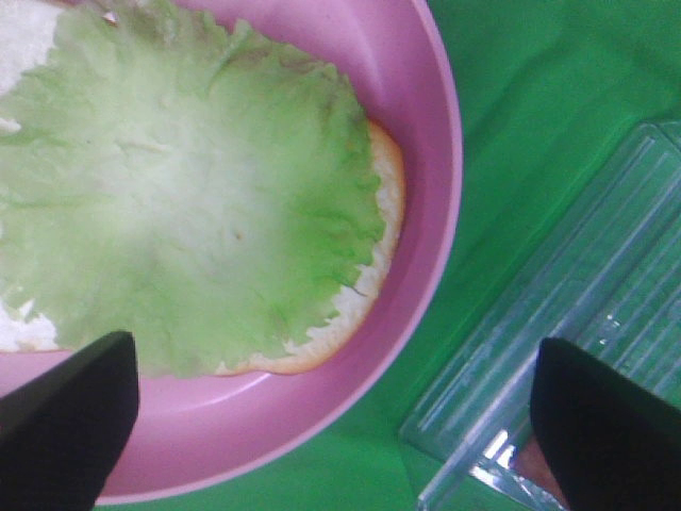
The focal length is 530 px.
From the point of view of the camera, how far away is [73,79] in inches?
5.89

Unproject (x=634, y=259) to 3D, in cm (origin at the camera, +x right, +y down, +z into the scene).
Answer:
(13.3, 1.0, 24.3)

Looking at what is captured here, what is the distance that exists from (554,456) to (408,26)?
4.70 inches

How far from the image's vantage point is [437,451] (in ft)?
0.803

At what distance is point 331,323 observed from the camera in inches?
7.37

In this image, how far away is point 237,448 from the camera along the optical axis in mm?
192

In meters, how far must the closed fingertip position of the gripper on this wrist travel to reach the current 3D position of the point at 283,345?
0.067

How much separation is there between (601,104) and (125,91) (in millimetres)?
177

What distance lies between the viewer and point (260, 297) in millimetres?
177

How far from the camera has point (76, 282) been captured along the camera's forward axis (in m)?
0.163

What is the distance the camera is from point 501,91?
203 mm

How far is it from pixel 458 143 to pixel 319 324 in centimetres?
7.6

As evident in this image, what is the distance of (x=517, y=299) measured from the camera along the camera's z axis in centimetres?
23.2

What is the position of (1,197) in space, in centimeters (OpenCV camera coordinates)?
(-9.6, -1.1, 15.3)

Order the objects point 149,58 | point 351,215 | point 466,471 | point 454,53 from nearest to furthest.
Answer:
point 149,58, point 351,215, point 454,53, point 466,471

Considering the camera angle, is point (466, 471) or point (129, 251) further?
point (466, 471)

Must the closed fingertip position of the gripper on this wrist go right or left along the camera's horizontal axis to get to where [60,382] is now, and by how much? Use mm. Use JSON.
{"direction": "left", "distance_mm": 48}

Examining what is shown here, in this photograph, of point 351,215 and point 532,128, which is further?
point 532,128

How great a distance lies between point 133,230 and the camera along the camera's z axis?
164mm

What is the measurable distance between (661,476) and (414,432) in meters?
0.168

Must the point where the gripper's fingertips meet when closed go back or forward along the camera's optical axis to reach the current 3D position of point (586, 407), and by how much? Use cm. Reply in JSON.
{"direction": "back", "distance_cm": 2.0}

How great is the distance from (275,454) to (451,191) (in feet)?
0.363

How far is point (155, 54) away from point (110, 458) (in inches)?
4.22

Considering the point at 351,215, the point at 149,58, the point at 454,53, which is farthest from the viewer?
the point at 454,53

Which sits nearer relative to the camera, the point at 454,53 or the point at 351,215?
the point at 351,215

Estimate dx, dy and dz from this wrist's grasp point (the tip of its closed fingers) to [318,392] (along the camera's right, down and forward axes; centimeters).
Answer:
(-0.8, 2.5, 7.4)

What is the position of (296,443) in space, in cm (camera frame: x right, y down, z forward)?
(-1.6, 7.3, 19.0)
